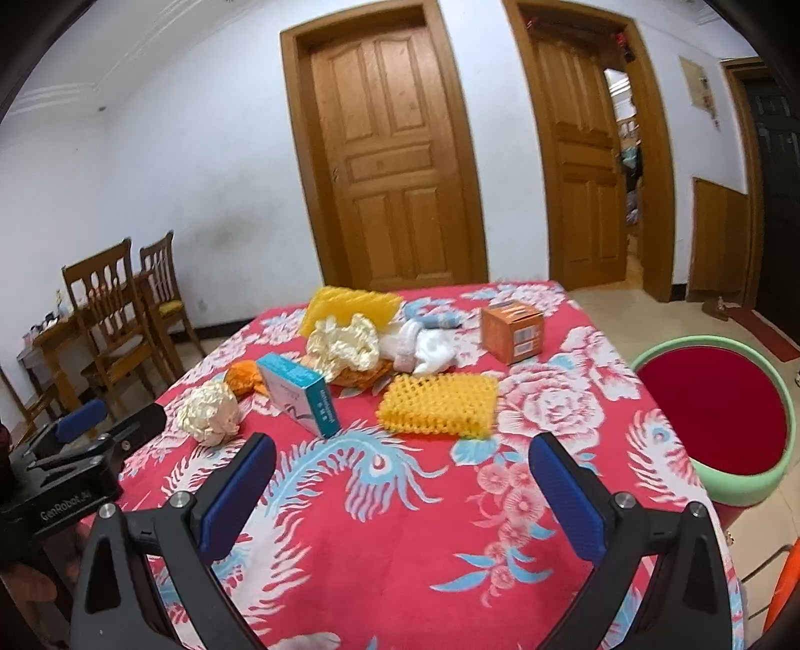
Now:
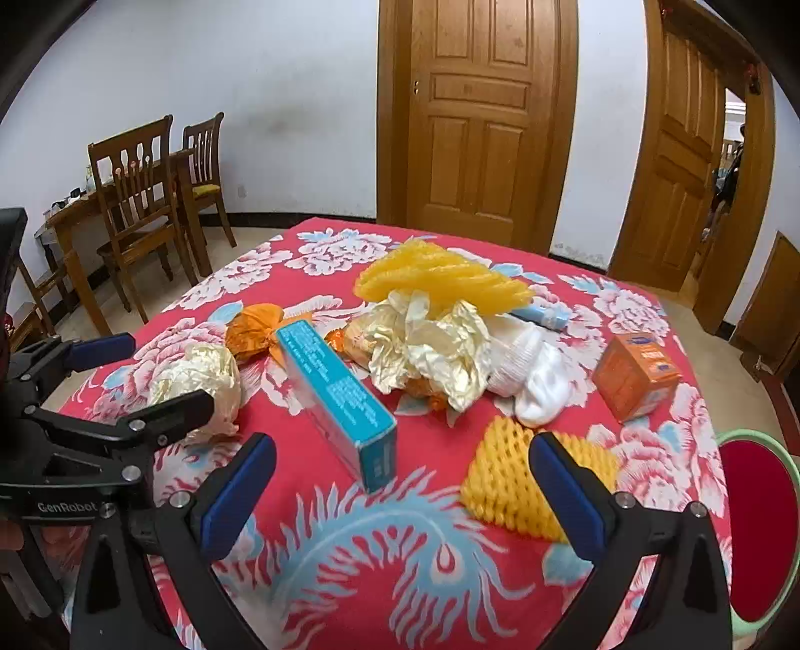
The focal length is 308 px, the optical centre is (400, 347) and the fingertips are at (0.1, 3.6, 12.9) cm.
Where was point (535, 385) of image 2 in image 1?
[419, 352]
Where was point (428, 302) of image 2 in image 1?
[334, 318]
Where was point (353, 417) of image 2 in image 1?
[300, 379]
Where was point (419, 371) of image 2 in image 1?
[338, 357]
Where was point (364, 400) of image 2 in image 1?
[306, 372]
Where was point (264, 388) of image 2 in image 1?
[254, 408]
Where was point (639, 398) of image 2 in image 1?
[509, 341]
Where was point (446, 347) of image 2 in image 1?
[350, 340]
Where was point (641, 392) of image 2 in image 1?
[508, 335]
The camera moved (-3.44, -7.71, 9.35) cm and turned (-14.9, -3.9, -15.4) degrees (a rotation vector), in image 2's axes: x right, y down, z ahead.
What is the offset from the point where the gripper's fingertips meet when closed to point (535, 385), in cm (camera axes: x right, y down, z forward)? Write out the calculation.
Match in image 1: (419, 352)
Lens distortion: small
Corrected for the turn = (419, 352) rotated by (14.9, 3.9, 15.4) degrees = (450, 279)
Shift in y = 279 - 385 = -106 px
Pixels from centre = 279 - 347 = -68 px
Depth = (focal length * move down - pixels from centre * move ahead) / shift = (308 * (-7.71) - (-68) * 9.35) / (-106) = (-2374.68 - (-635.8)) / (-106) = -1738.88 / (-106) = 16.4 cm
Right of the camera ~ 7.7 cm
Down from the camera ~ 2.2 cm
Offset = (right, down, depth) - fingertips = (7.7, 2.2, 16.4) - (0.1, 3.6, 12.9) = (7.6, -1.4, 3.5) cm
Between the fingers? no
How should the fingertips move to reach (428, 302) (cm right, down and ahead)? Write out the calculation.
Match in image 1: (334, 318)
Lens distortion: small
Corrected for the turn = (334, 318) rotated by (14.9, 3.9, 15.4) degrees = (374, 220)
Shift in y = 220 - 302 = -82 px
Pixels from centre = 220 - 347 = -127 px
Depth = (focal length * move down - pixels from centre * move ahead) / shift = (308 * (-7.71) - (-127) * 9.35) / (-82) = (-2374.68 - (-1187.45)) / (-82) = -1187.23 / (-82) = 14.5 cm
Right of the camera = (x - centre x) * depth / focal length = (428 - 400) * 14.5 / 308 = 1.3 cm
Down from the camera = (y - centre y) * depth / focal length = (302 - 347) * 14.5 / 308 = -2.1 cm
Offset = (right, down, depth) - fingertips = (1.3, -2.1, 14.5) - (0.1, 3.6, 12.9) = (1.2, -5.7, 1.6) cm
Between the fingers? no
